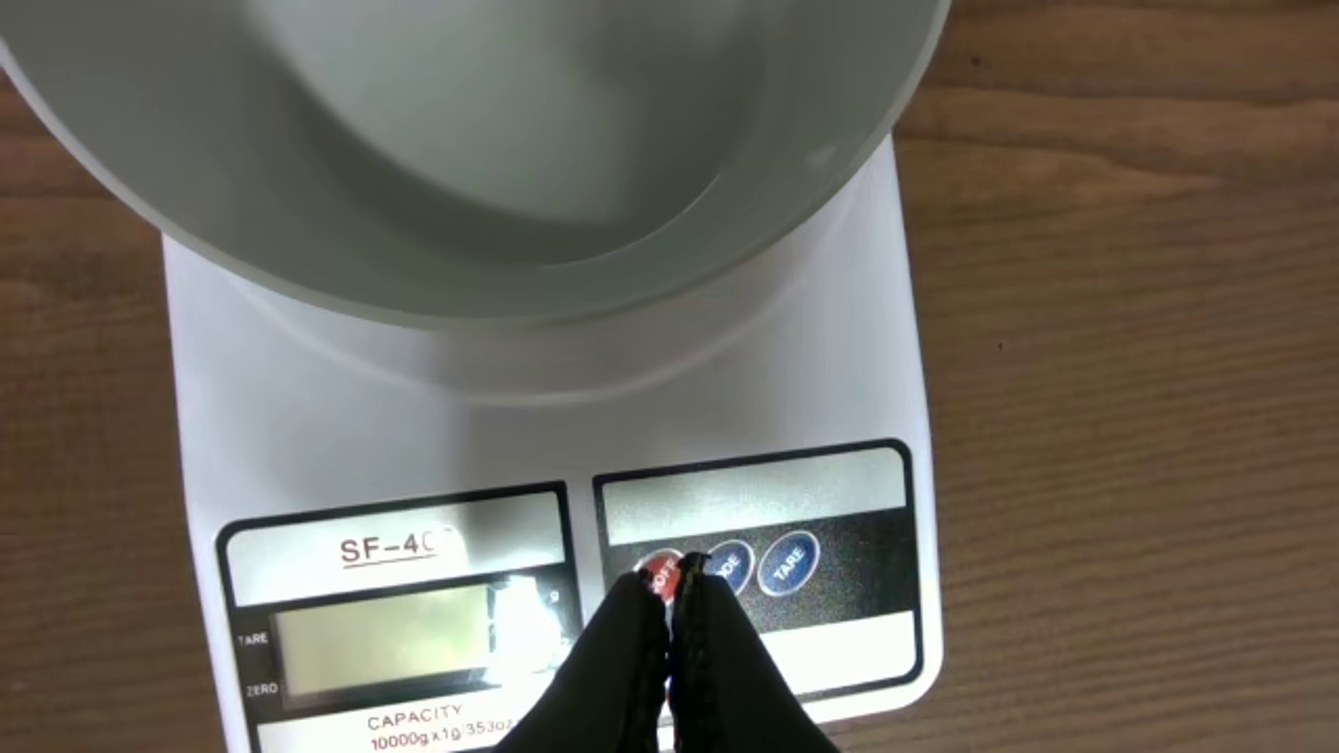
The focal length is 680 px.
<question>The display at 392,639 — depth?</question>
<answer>137 mm</answer>
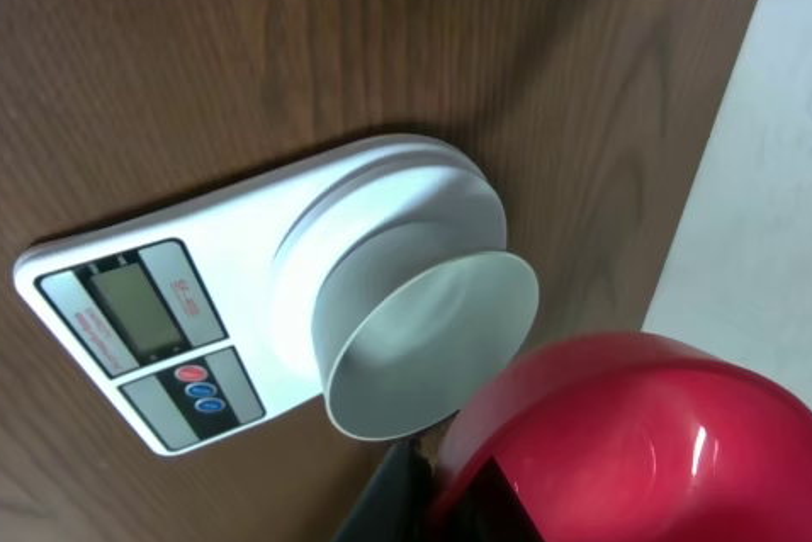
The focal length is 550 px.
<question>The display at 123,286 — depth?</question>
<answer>226 mm</answer>
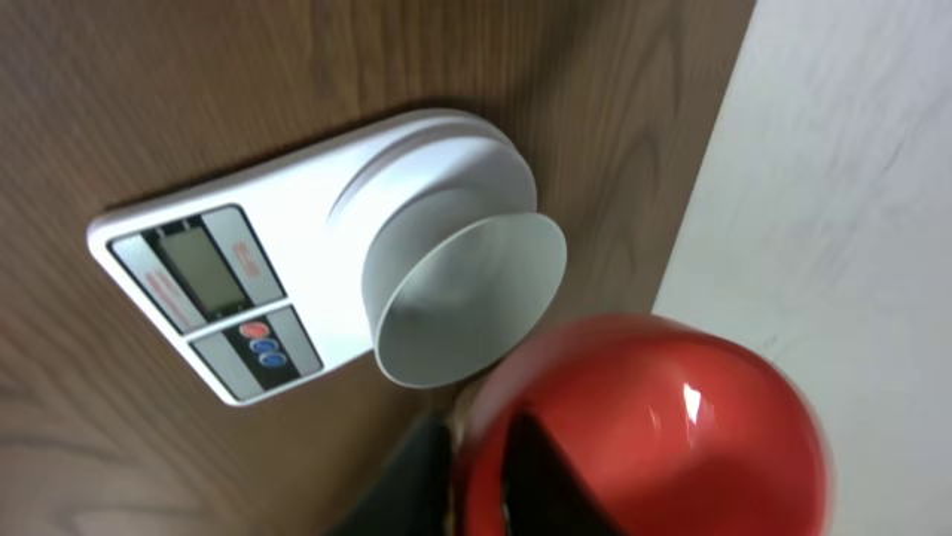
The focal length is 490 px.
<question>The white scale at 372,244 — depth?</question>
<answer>247 mm</answer>
